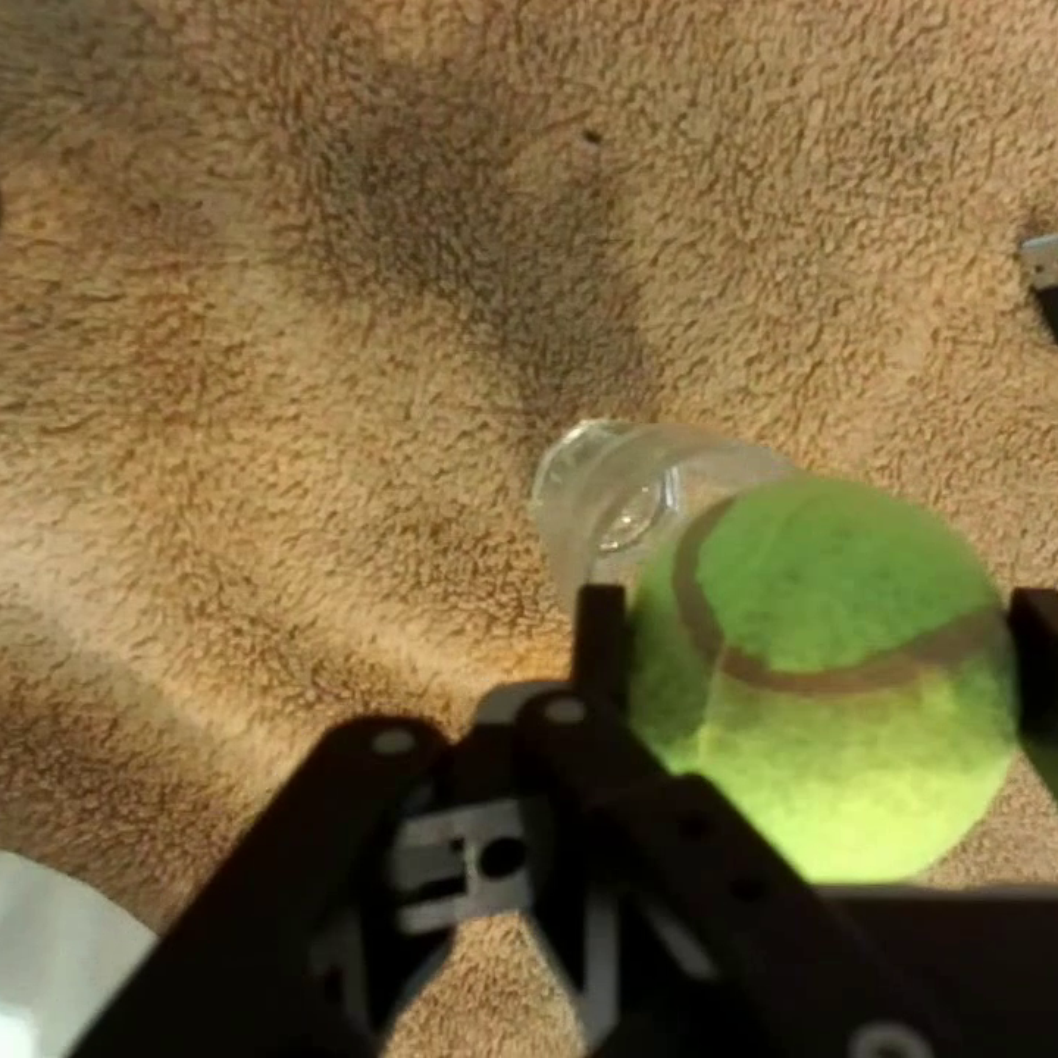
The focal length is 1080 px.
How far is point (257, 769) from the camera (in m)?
0.232
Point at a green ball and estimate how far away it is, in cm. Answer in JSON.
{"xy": [825, 666], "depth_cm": 14.0}
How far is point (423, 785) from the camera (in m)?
0.109
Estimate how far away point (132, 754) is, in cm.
22.4
